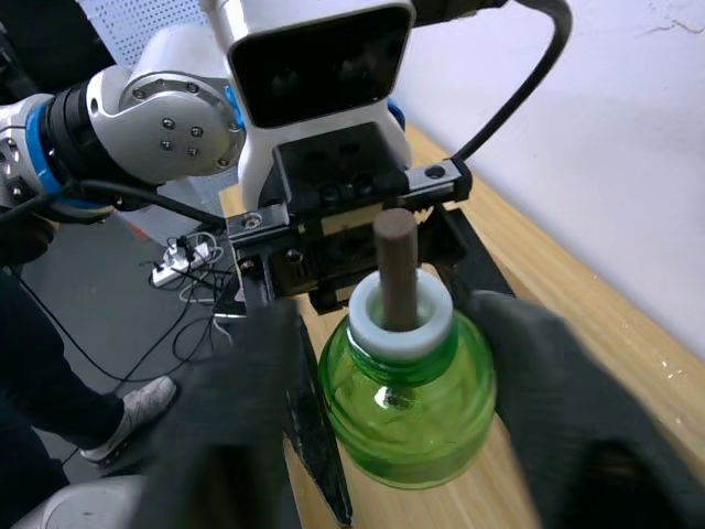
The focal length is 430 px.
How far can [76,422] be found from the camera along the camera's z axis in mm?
971

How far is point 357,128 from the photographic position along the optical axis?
14.3 centimetres

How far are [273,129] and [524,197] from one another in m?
0.36

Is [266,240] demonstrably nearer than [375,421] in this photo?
No

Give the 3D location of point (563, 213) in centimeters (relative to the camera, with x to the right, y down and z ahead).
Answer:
(19.1, -4.4, 38.8)

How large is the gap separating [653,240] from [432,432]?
0.29 meters

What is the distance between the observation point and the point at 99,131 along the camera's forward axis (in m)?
0.21

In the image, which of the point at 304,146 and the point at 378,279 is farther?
the point at 304,146

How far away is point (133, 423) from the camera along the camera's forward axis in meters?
1.10

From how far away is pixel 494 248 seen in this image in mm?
416

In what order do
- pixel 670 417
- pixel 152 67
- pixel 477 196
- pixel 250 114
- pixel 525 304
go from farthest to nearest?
pixel 477 196
pixel 670 417
pixel 152 67
pixel 250 114
pixel 525 304

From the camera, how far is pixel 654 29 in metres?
0.24

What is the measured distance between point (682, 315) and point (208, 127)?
33.7 centimetres

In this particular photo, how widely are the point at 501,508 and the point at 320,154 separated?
0.24m

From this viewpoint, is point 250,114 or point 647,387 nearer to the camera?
point 250,114

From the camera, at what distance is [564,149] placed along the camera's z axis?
1.154 ft

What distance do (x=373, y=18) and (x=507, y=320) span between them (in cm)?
8.1

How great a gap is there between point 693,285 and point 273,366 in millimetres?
321

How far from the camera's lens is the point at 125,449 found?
1.12 m

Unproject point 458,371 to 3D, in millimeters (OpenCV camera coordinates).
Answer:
(22, 22, 87)

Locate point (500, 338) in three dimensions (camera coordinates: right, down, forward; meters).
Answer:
(0.029, 0.015, 0.084)

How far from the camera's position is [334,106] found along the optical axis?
0.13 metres

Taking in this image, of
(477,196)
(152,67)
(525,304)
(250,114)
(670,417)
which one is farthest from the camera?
(477,196)
